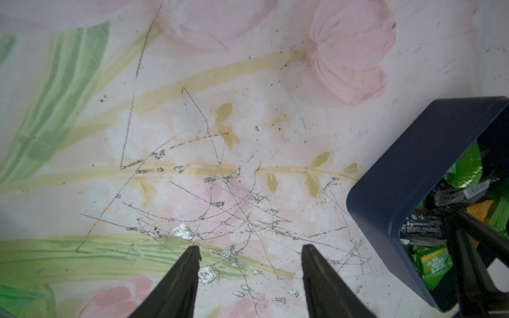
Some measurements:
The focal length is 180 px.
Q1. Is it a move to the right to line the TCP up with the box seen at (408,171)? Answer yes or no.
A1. yes

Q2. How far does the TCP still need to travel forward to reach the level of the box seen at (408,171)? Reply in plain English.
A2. Approximately 9.6 centimeters.

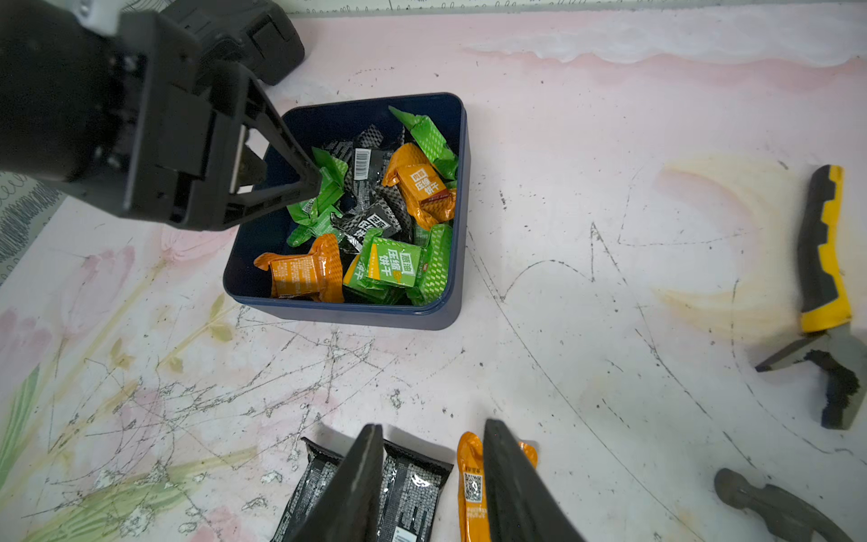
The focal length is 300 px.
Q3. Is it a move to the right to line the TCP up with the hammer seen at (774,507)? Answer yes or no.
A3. yes

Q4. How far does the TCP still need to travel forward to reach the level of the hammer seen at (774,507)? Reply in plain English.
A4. Approximately 3.3 centimeters.

